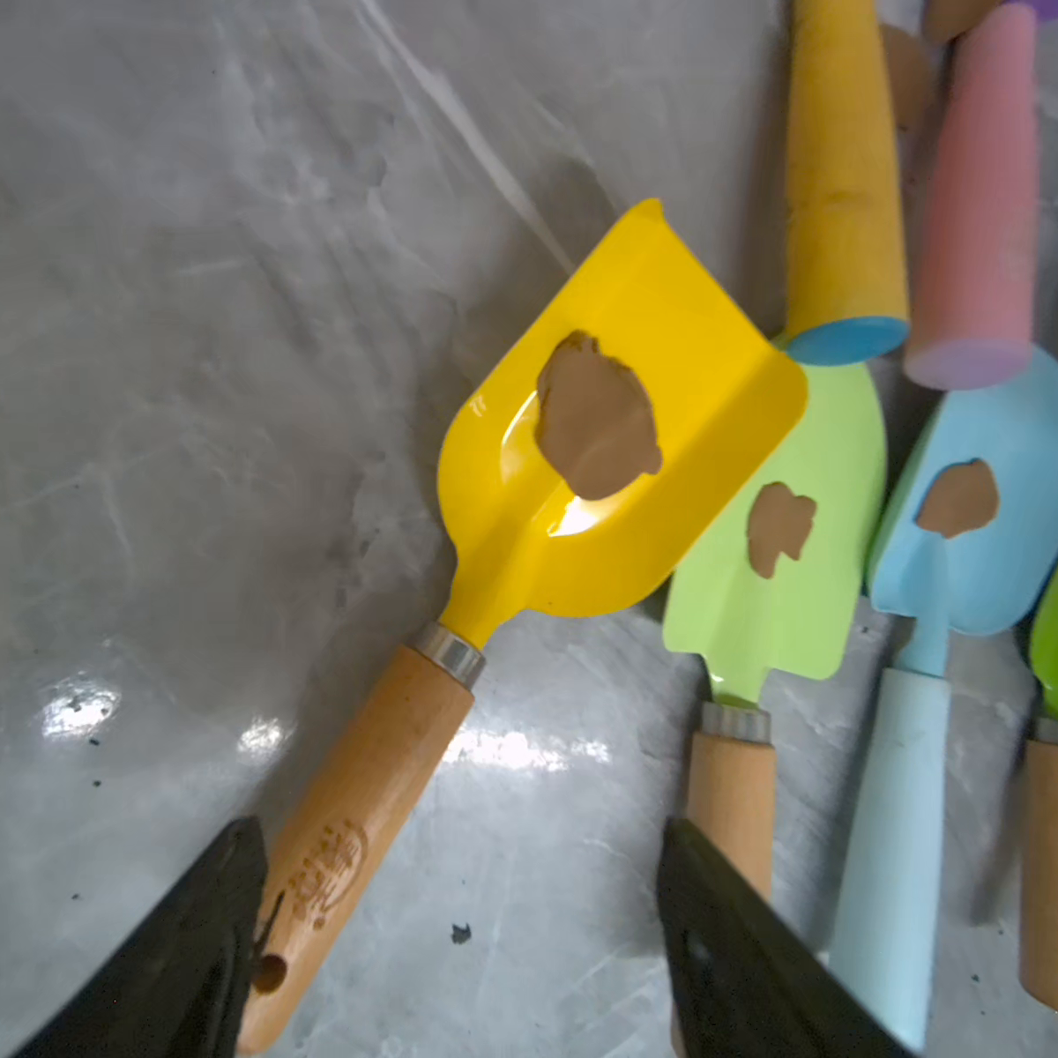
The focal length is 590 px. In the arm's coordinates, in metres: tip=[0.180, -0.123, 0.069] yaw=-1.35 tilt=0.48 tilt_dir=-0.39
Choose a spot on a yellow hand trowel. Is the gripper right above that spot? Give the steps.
Yellow hand trowel: pixel (569, 556)
Going straight down, the gripper lands at: (407, 751)
Gap right in the image ≈ 0.046 m
Gap up in the image ≈ 0.038 m
Image right, in the arm's axes = (cos(yaw), sin(yaw)) = (cos(-1.35), sin(-1.35)) = (0.219, -0.976)
Image up, in the arm's axes = (-sin(yaw), cos(yaw)) = (0.976, 0.219)
Move = gap right × image right + gap up × image up = 0.046 × (0.219, -0.976) + 0.038 × (0.976, 0.219) = (0.047, -0.037) m
Goal = tip + move = (0.180, -0.123) + (0.047, -0.037) = (0.227, -0.160) m
Length of the move = √(0.047² + (-0.037)²) = 0.060 m
Lined up (within 0.02 m)? 0.060 ≥ 0.02, so no
